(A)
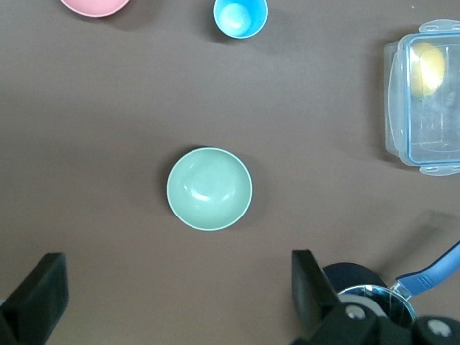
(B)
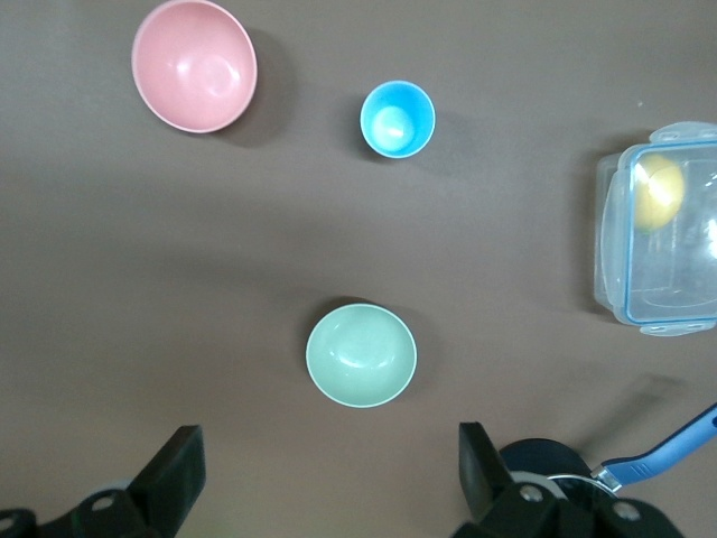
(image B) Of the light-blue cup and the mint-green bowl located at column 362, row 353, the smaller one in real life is the light-blue cup.
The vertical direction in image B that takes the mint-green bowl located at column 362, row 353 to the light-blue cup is up.
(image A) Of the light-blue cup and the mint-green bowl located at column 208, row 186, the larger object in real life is the mint-green bowl.
